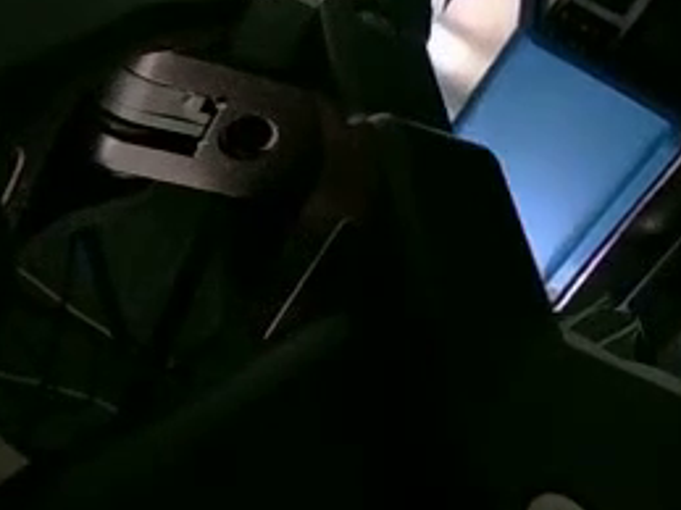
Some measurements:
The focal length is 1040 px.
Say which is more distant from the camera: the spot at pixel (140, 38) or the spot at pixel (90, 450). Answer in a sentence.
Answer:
Of the two, the spot at pixel (140, 38) and the spot at pixel (90, 450), the farther is the spot at pixel (140, 38).
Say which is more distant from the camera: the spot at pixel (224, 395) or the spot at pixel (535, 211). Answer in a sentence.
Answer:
Of the two, the spot at pixel (224, 395) and the spot at pixel (535, 211), the farther is the spot at pixel (535, 211).
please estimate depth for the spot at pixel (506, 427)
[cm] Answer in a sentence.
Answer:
From where the picture was taken, the spot at pixel (506, 427) is about 7.1 cm away.
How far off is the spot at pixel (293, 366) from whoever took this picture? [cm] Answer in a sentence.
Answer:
The distance between the lens and the spot at pixel (293, 366) is 8.0 cm.
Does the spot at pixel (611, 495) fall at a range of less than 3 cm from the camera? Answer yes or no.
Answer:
No.
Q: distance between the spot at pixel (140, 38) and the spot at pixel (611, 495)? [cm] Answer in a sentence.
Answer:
Between the spot at pixel (140, 38) and the spot at pixel (611, 495), the distance is 5.8 cm.
